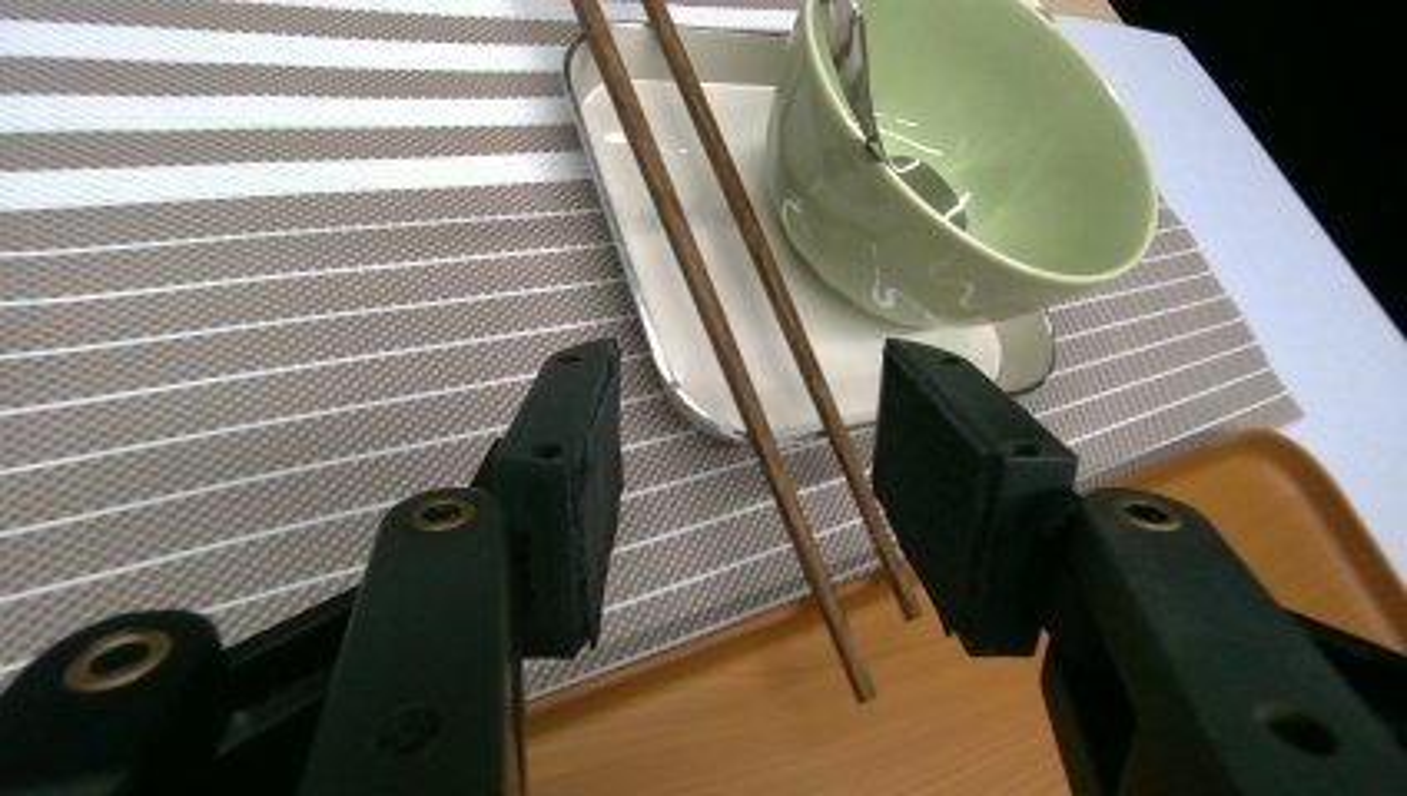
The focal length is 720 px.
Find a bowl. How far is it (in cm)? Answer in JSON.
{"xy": [1000, 107], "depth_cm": 25.0}
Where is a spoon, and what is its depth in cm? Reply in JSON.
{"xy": [847, 64], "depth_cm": 18.1}
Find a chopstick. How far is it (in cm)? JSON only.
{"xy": [778, 469], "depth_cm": 17.9}
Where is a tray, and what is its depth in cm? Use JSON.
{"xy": [1010, 346], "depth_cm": 25.4}
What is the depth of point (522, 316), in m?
0.196
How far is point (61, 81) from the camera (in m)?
0.172
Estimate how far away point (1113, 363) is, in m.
0.280
